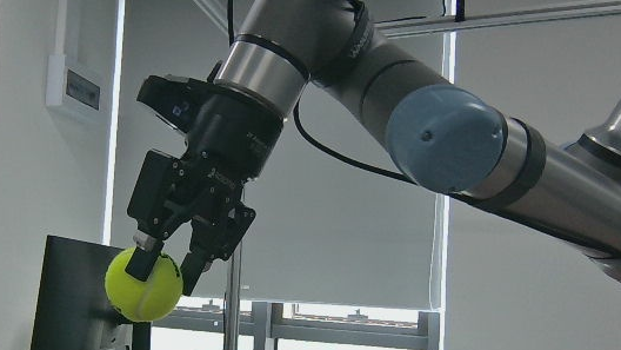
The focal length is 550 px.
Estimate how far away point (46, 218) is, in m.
2.48
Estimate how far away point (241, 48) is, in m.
0.47
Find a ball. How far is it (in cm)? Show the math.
Pixel: (141, 301)
Edges: (105, 284), (181, 284)
Span in the image = 181 - 105 = 76 px
Actual span ≈ 6.7 cm
Distance = focal length × actual span / span in the image = 550 × 6.7 / 76 = 48.5 cm
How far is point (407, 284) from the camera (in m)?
2.45
